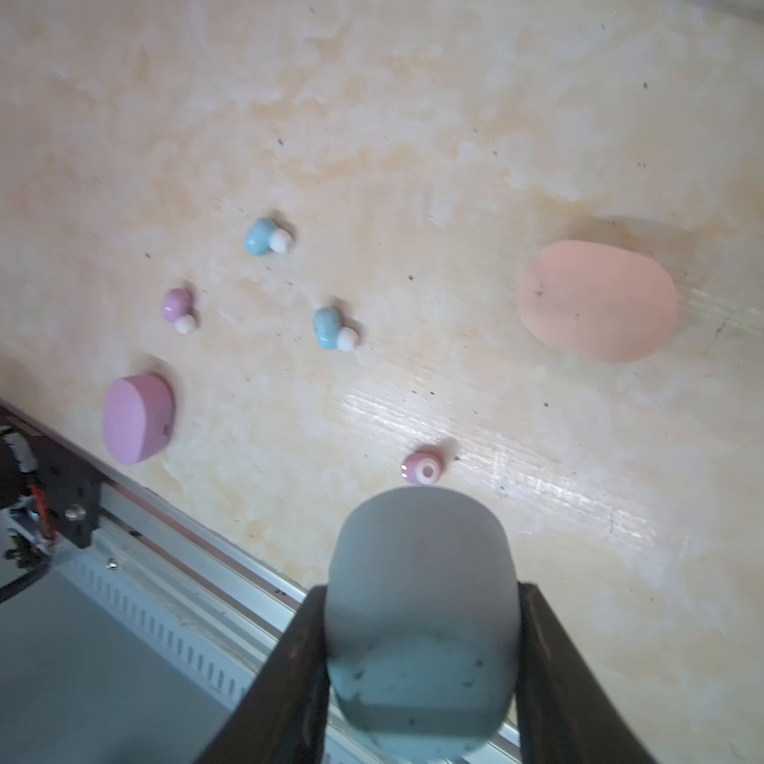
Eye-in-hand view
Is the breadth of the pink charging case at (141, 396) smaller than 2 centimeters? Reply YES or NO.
NO
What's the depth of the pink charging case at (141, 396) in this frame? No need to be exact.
around 28 centimeters
